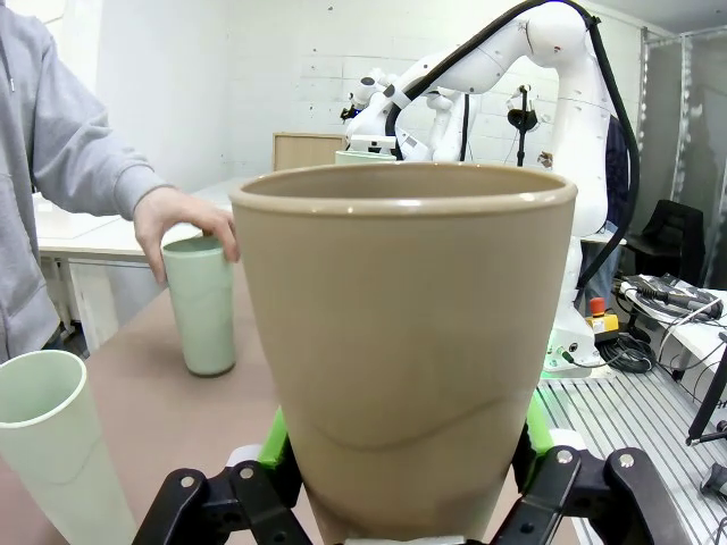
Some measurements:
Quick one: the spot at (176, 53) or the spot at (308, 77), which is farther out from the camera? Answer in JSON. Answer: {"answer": "spot at (308, 77)"}
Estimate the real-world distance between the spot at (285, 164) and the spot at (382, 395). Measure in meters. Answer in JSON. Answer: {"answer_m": 2.2}
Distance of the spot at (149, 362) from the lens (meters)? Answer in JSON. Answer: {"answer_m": 0.5}
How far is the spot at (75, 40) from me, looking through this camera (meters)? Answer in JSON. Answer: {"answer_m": 1.3}
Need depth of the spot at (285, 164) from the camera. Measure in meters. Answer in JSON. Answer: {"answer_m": 2.1}
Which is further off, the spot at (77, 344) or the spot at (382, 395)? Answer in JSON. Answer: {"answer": "spot at (77, 344)"}
